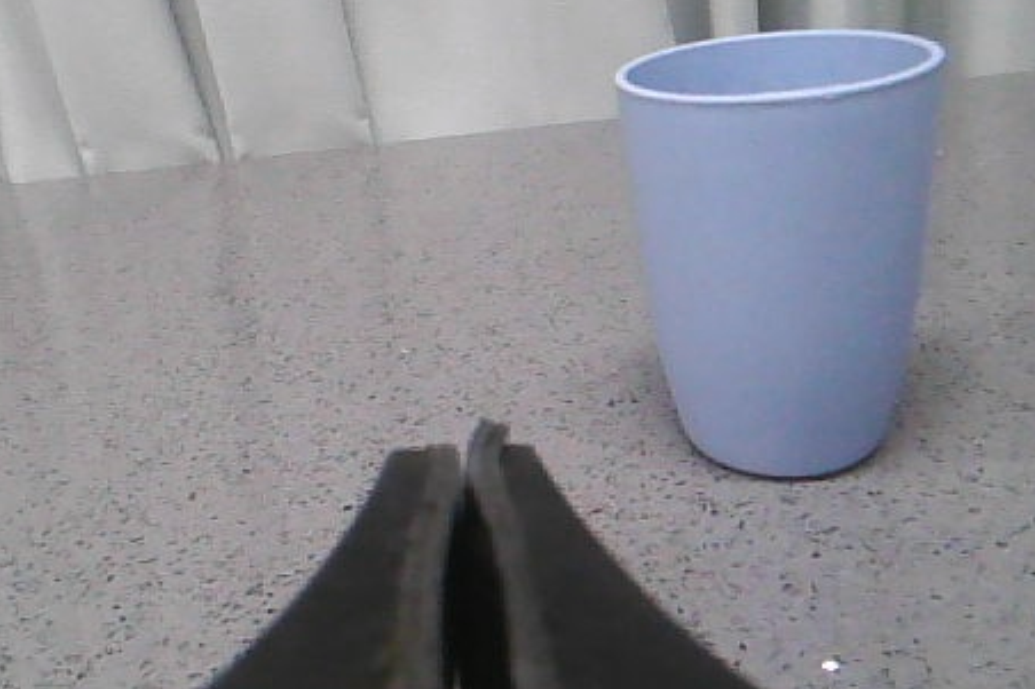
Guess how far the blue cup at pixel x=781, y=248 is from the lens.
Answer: I'd say 26.1 centimeters.
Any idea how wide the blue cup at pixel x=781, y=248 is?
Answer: Maybe 6.8 centimeters.
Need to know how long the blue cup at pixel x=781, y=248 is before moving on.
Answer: That's around 12.2 centimeters.
